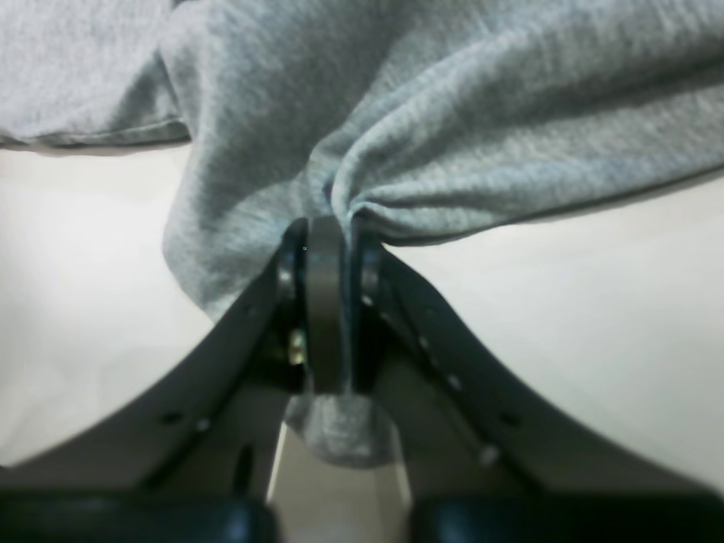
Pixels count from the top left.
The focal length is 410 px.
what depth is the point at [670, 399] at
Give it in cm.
It's roughly 9.2 cm from the lens.

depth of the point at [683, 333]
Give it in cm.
Maybe 9.2 cm.

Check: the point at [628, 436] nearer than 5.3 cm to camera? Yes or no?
no

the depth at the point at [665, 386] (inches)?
The camera is 3.6 in from the point at [665, 386].

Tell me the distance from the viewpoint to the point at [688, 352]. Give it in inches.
Roughly 3.6 in.

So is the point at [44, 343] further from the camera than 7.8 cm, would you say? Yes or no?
yes

